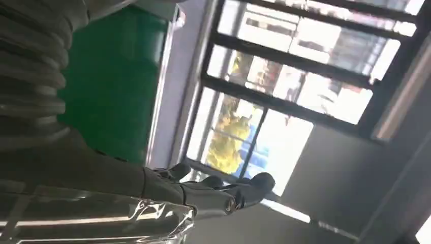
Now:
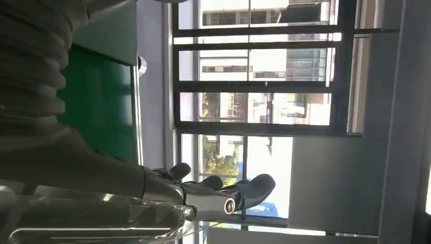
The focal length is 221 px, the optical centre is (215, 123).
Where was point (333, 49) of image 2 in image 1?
[397, 42]
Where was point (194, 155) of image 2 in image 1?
[211, 108]
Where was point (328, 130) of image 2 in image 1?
[352, 127]
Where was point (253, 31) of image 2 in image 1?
out of view
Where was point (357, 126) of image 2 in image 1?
[385, 133]
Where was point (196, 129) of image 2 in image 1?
[220, 86]
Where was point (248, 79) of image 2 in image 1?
[289, 48]
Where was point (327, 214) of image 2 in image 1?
[318, 203]
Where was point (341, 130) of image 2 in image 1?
[365, 131]
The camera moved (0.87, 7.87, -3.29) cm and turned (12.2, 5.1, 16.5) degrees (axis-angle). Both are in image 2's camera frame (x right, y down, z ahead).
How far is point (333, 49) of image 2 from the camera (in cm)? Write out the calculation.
Same point in image 1: (397, 42)
Lens distortion: small
Without the rotation = (397, 42) rotated by (-12.2, -5.1, -16.5) degrees = (336, 56)
Parallax in y = 56 − 49 = 7 px, too small to triangulate
Depth ≈ 231.6 cm
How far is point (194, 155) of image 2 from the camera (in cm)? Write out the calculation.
Same point in image 1: (211, 108)
Lens distortion: small
Without the rotation = (211, 108) rotated by (-12.2, -5.1, -16.5) degrees = (194, 159)
Parallax in y = 159 − 155 = 4 px, too small to triangulate
Depth ≈ 281.2 cm
